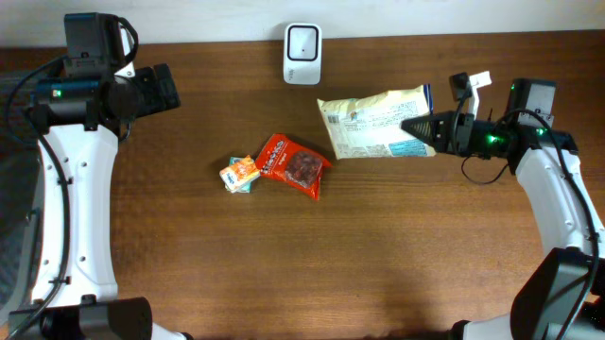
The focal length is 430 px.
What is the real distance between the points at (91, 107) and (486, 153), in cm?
56.0
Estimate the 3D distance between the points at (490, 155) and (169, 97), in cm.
50.5
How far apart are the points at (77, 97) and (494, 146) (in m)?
0.57
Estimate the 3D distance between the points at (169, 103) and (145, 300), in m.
0.30
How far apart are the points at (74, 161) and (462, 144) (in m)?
0.52
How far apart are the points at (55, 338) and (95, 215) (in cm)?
13.8
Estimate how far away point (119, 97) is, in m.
0.48
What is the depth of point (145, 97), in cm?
62.6
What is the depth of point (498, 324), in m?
0.58
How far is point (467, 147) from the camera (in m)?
0.65
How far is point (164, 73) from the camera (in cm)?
64.9
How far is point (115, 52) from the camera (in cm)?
52.0
